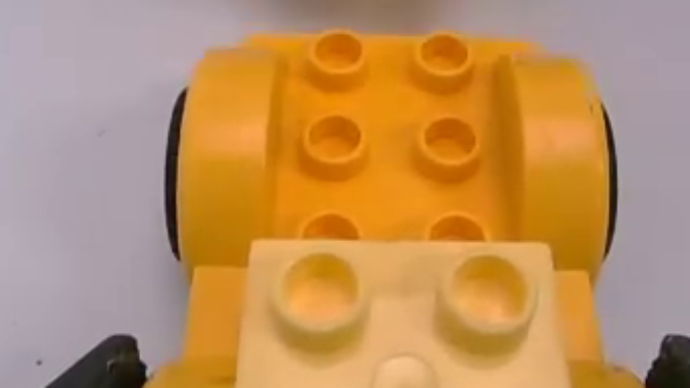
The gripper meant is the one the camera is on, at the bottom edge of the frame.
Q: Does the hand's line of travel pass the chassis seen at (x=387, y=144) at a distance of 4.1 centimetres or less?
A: yes
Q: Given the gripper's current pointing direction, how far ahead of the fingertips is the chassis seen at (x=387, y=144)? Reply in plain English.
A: To be level with the chassis seen at (x=387, y=144), the gripper must still advance 2.9 centimetres.
